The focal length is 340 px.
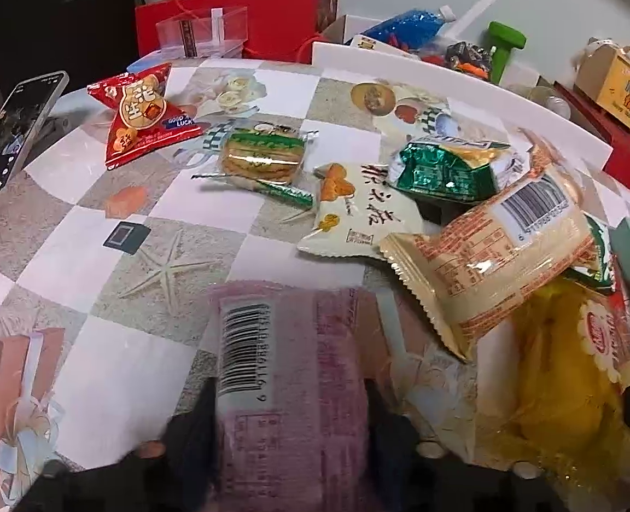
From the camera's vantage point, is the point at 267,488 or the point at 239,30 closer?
the point at 267,488

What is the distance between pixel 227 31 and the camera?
0.420 meters

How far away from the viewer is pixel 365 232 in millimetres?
159

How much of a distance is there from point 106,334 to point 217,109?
0.690ft

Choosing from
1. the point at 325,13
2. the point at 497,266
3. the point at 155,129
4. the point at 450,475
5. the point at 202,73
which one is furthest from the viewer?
the point at 325,13

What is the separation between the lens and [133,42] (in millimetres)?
434

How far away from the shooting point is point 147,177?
0.657 feet

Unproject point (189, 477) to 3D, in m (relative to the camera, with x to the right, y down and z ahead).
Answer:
(-0.030, 0.052, 0.064)

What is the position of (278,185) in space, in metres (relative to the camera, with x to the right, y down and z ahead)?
(-0.020, -0.040, 0.186)

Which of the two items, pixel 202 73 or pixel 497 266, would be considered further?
pixel 202 73

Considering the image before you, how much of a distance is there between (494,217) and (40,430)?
212mm

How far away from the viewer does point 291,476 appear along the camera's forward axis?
0.072m

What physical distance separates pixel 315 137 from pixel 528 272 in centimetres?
18.1

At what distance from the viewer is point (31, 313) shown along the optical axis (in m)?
0.128

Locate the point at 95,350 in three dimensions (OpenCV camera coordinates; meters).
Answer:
(-0.098, 0.040, 0.122)

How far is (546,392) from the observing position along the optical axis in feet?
0.337

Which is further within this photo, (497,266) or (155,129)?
(155,129)

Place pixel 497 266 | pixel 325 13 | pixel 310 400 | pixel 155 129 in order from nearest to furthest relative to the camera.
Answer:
pixel 310 400, pixel 497 266, pixel 155 129, pixel 325 13

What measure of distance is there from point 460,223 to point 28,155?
30.1 centimetres

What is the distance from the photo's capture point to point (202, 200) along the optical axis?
18.8cm

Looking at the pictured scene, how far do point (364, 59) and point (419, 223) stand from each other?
261 mm

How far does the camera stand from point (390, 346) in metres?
0.138
